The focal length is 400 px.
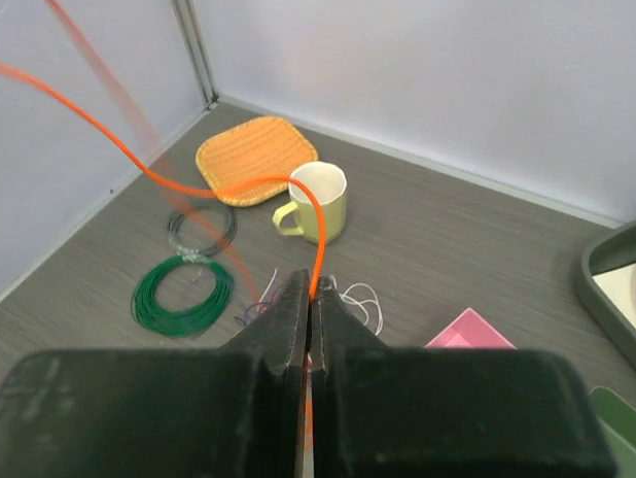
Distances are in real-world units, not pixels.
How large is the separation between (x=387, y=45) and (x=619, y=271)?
0.469m

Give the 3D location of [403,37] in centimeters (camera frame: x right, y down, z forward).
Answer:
(13.1, -30.7, 61.1)

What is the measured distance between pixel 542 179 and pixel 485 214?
119mm

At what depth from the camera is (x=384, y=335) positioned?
0.543 metres

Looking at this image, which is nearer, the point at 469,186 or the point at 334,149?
the point at 469,186

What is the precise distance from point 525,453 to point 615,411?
544mm

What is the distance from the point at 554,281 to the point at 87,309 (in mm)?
682

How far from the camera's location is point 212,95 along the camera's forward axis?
36.02 inches

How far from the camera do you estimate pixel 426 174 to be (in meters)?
0.716

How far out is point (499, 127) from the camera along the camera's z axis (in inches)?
25.16

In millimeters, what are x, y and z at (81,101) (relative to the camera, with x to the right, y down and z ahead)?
(-400, -233, 675)

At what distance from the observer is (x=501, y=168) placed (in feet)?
2.270

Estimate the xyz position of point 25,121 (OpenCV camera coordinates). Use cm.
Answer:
(-44.9, -18.1, 61.0)

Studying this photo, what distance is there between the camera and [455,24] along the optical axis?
55.9cm

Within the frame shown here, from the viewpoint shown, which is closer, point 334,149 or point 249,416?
point 249,416

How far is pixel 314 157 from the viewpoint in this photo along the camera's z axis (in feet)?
2.391

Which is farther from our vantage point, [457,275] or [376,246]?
[376,246]

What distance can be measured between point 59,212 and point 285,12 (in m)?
0.532

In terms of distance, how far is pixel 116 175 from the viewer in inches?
31.20

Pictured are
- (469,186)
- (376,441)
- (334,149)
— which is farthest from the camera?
(334,149)

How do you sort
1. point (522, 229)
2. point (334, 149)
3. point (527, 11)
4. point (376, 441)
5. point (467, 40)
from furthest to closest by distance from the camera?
point (334, 149)
point (522, 229)
point (467, 40)
point (527, 11)
point (376, 441)

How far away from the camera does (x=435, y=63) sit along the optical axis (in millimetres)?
615

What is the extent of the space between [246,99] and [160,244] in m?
0.409
